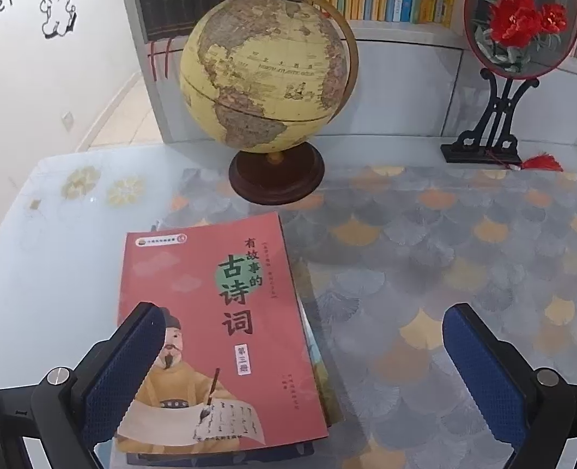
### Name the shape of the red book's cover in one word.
Rectangular

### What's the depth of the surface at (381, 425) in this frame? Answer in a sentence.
Its depth is about 26.6 cm.

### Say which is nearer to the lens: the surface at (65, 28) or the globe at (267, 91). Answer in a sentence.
Pretty sure it's the globe at (267, 91).

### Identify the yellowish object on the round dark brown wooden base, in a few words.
A world globe

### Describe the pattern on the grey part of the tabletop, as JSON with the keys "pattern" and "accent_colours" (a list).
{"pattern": "overlapping fish-scale shapes", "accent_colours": ["orange", "cream"]}

